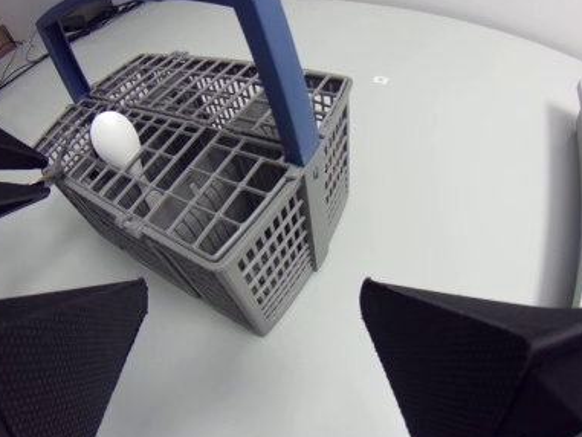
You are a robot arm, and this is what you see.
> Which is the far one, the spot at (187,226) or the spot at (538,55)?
The spot at (538,55) is deeper.
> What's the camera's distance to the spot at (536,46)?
Roughly 427 mm.
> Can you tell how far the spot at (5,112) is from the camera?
Roughly 577 mm from the viewpoint.
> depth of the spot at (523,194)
Its depth is about 275 mm.
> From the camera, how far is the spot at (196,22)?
614 mm or so.
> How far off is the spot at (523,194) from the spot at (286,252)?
It comes to 239 mm.
